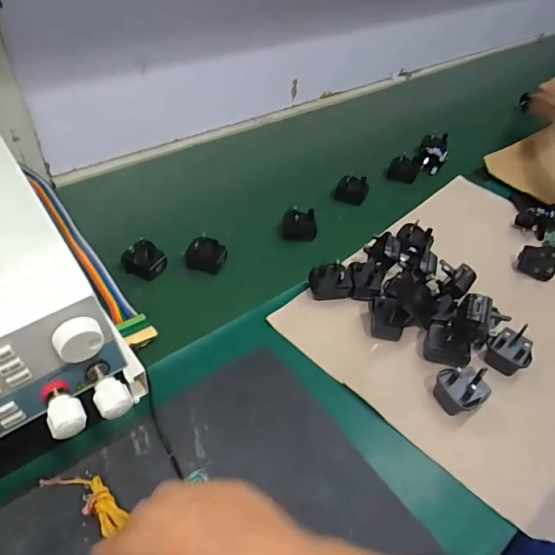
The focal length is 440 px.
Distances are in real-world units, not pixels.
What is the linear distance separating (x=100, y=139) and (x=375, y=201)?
19.31 inches

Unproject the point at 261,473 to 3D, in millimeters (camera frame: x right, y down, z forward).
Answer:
(-15, 182, 411)

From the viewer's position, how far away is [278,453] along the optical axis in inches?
16.50

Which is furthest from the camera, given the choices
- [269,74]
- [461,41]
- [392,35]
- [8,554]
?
[461,41]

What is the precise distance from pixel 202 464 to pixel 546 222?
60.2cm

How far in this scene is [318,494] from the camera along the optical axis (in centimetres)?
39.5

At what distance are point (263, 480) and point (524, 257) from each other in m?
0.48

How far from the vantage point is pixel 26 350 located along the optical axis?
0.903ft

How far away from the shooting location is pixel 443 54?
45.29 inches

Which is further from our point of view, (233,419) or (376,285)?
(376,285)

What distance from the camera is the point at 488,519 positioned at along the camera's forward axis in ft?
1.33

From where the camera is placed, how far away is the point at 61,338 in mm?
279

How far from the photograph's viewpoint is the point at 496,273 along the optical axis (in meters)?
0.68

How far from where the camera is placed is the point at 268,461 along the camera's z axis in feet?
1.37

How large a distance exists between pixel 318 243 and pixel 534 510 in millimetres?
415

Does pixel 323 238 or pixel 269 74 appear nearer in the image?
pixel 323 238

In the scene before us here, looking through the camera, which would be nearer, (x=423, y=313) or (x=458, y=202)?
(x=423, y=313)

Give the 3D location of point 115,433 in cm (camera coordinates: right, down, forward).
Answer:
(-15.7, 15.1, 42.9)

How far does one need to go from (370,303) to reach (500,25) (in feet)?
3.44

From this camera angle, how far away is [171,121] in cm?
82.4

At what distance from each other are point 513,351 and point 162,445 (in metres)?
0.39

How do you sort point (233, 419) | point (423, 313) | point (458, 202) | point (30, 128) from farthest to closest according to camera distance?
point (458, 202) > point (30, 128) > point (423, 313) > point (233, 419)

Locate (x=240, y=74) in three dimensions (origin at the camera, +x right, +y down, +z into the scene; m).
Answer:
(-0.073, -0.397, 0.863)
